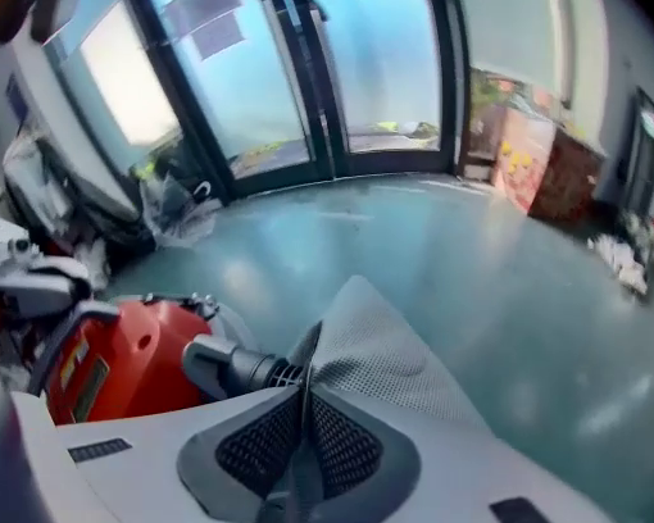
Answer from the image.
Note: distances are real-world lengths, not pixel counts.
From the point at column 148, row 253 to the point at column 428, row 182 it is 1931 millimeters.
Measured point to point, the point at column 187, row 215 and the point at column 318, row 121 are 1077 millimeters apart.
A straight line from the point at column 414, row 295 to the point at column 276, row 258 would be 541 millimeters long.
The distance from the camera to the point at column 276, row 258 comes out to 789 millimeters.
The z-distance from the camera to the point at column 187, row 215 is 1204 millimeters.
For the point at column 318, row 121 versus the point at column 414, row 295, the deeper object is the point at column 318, row 121.
